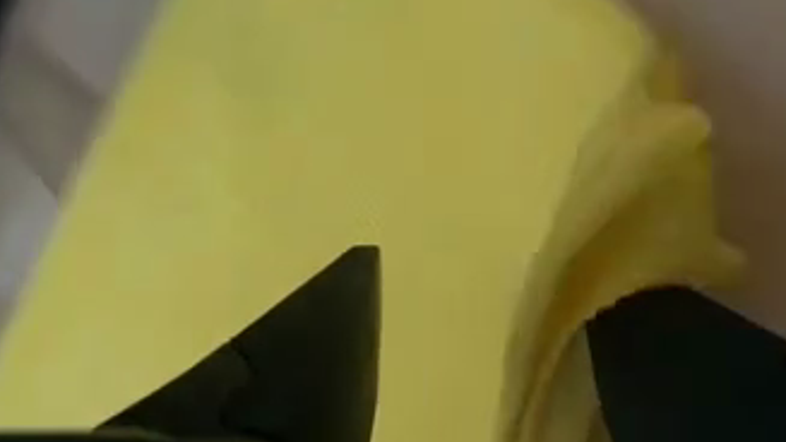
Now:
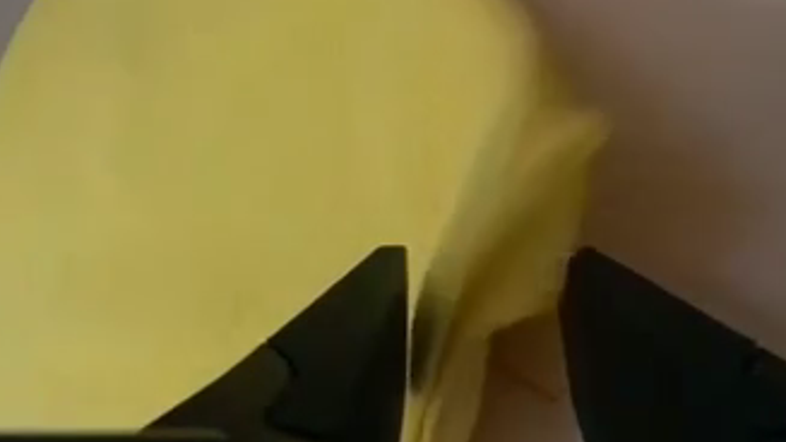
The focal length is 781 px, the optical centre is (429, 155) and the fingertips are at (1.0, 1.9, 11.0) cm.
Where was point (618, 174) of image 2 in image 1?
[748, 189]
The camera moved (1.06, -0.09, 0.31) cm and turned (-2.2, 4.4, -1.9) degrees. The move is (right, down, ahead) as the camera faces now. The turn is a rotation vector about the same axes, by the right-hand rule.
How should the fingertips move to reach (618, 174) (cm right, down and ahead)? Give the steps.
In image 1: (748, 189)
Lens distortion: small
Without the rotation = (748, 189) rotated by (2.2, -4.4, 1.9) degrees = (679, 168)
Parallax in x = 679 − 618 = 61 px
Pixels from centre = 679 − 429 = 250 px
Depth = (focal length × move right − pixels from centre × move ahead) ÷ parallax = (781 × 1.06 − 250 × 0.31) ÷ 61 = (827.86 − 77.5) ÷ 61 = 750.36 ÷ 61 = 12.3 cm
Right of the camera = (x − centre x) × depth ÷ focal length = (618 − 429) × 12.3 ÷ 781 = 3.0 cm
Down from the camera = (y − centre y) × depth ÷ focal length = (174 − 155) × 12.3 ÷ 781 = 0.3 cm
From the fingertips = (right, down, depth) − fingertips = (3.0, 0.3, 12.3) − (1.0, 1.9, 11.0) = (2.0, -1.6, 1.3) cm
Between the fingers? no
